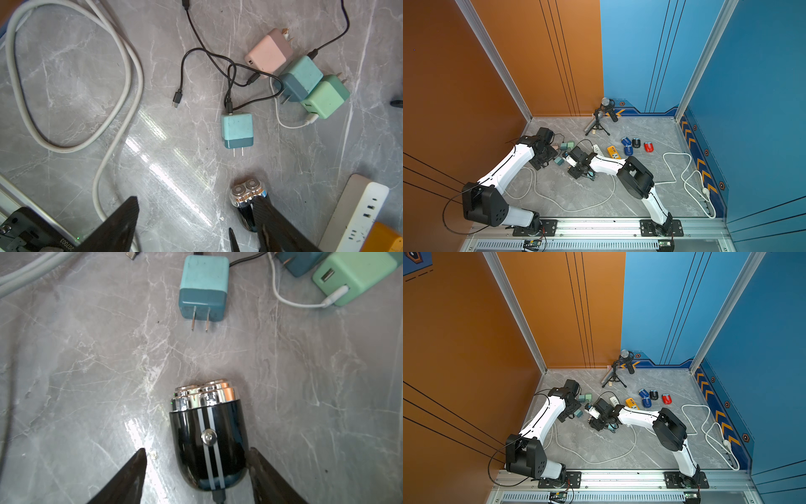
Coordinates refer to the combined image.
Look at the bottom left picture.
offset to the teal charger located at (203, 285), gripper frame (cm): 0.5 to the right / 9.8 up / 7.6 forward
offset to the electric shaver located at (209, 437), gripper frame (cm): 0.8 to the right / 1.0 up / 0.5 forward
